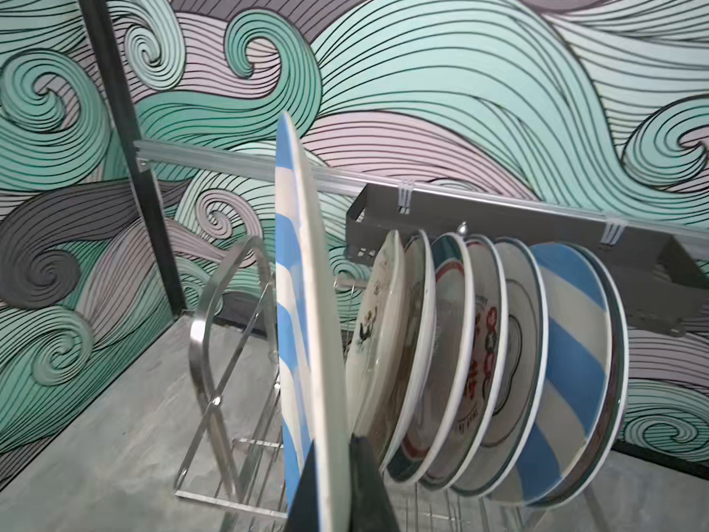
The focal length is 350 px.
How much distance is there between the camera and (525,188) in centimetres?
51.1

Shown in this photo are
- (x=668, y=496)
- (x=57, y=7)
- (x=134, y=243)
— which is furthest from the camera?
(x=134, y=243)

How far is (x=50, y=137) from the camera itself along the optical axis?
53.5 cm

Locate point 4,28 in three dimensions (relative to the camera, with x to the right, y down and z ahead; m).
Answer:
(-0.491, -0.310, 0.453)

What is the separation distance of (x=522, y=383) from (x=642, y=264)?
378 millimetres

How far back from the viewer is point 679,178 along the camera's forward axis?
1.476 ft

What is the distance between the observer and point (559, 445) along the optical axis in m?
0.227

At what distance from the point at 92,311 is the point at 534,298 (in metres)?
0.777

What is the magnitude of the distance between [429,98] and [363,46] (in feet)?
0.378

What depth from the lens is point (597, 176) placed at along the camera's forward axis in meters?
0.476

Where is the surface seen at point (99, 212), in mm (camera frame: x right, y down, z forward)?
(-492, -98, 640)

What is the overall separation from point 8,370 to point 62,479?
7.46 inches

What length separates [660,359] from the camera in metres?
0.582

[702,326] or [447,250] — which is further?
[702,326]

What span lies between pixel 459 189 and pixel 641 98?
0.226m

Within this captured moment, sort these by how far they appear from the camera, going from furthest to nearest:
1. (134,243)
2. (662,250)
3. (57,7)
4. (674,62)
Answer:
(134,243) → (57,7) → (662,250) → (674,62)

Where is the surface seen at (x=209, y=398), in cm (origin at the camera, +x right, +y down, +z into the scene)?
(-12.6, 10.7, 29.6)

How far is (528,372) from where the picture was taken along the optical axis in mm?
224

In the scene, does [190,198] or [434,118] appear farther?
[190,198]

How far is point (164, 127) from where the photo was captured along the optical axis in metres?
0.641

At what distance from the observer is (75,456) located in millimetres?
571

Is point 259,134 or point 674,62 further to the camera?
point 259,134

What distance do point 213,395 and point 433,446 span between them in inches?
7.45
